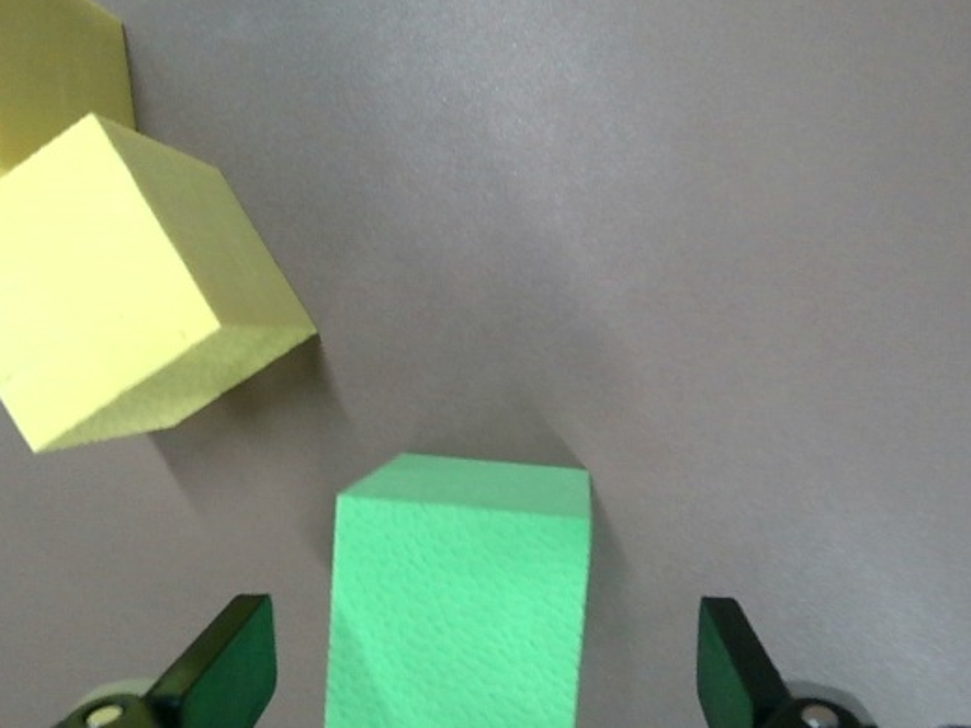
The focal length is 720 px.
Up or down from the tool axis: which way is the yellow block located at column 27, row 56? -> up
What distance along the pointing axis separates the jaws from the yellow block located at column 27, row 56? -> 0.041 m
